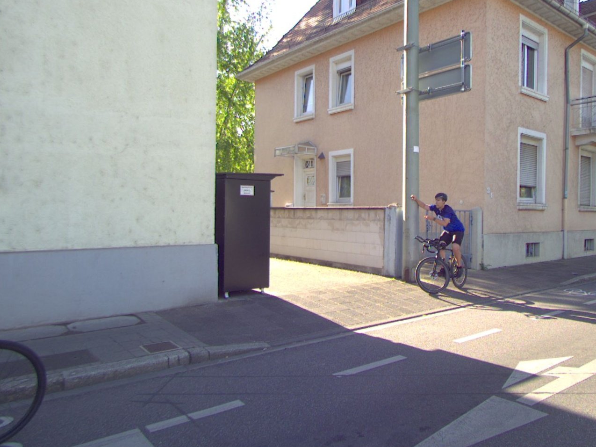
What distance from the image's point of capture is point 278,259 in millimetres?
12804

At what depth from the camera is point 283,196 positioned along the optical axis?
19.4m

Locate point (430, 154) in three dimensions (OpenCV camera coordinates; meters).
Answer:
(3.86, -1.92, 13.19)

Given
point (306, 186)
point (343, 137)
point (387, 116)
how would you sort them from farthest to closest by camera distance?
point (306, 186), point (343, 137), point (387, 116)

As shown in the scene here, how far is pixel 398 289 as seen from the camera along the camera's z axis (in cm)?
860

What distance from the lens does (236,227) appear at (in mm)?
7607

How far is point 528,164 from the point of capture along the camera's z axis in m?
13.4

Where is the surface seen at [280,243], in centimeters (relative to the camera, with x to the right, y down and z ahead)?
(-50, 56, 1339)

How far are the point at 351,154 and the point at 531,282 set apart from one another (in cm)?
765

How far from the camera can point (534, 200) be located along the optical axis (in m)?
13.1

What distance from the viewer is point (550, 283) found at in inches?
393

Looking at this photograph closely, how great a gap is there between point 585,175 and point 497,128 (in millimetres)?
6301

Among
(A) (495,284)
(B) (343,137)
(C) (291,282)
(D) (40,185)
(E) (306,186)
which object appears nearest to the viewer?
(D) (40,185)

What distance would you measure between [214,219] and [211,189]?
65 centimetres

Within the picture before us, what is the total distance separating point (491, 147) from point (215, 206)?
7.83 metres

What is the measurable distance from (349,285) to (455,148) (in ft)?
19.7

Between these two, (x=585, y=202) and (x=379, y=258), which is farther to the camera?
(x=585, y=202)

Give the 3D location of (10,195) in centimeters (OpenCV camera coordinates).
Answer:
(-341, -33, 580)

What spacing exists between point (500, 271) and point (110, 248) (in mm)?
8966

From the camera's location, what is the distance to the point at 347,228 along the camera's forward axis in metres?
11.1

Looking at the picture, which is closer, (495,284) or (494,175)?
(495,284)

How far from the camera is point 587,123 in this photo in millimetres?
14342
